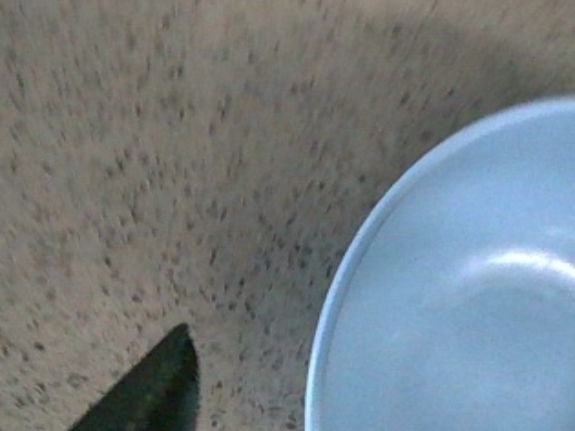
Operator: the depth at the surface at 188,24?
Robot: approx. 8.0 inches
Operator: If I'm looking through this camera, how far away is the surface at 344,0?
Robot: approx. 8.4 inches
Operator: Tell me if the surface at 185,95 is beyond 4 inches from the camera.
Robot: yes
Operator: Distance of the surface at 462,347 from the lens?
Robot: approx. 7.4 inches
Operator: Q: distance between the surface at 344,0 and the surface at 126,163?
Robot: approx. 3.1 inches
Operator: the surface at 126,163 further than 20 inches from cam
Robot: no
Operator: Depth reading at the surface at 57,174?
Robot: approx. 7.5 inches
